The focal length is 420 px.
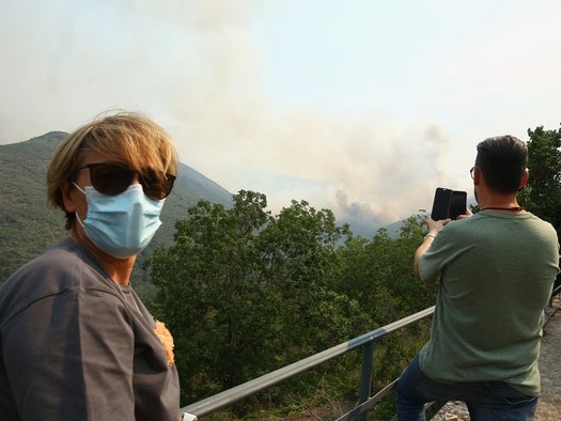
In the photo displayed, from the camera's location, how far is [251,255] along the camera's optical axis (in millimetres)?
21795

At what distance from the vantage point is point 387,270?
27.3 metres

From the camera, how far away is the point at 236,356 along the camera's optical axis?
20933mm

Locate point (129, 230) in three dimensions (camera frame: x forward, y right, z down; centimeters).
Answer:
(127, -46, 6)

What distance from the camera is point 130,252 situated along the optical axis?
125cm

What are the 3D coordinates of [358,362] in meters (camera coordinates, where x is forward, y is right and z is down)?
(14.77, 2.74, 5.37)

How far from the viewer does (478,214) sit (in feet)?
6.90

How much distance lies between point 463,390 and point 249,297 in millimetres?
19305

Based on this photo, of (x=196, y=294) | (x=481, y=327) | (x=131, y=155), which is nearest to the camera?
(x=131, y=155)

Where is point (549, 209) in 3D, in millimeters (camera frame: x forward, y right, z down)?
(22584, 14341, -15)

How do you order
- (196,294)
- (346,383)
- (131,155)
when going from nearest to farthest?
1. (131,155)
2. (346,383)
3. (196,294)

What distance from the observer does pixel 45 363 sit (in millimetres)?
766

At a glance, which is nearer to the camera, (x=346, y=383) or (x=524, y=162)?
(x=524, y=162)

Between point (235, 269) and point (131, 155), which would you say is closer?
point (131, 155)

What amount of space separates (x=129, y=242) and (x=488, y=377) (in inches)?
70.8

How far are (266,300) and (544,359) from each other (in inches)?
613

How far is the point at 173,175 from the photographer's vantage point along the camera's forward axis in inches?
56.1

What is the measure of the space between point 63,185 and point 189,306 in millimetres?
20420

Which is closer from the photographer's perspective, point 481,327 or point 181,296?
point 481,327

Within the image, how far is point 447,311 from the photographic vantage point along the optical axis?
2167mm

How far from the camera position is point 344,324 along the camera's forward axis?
2118cm

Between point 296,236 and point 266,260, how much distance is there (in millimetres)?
2080

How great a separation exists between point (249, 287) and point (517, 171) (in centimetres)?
2000
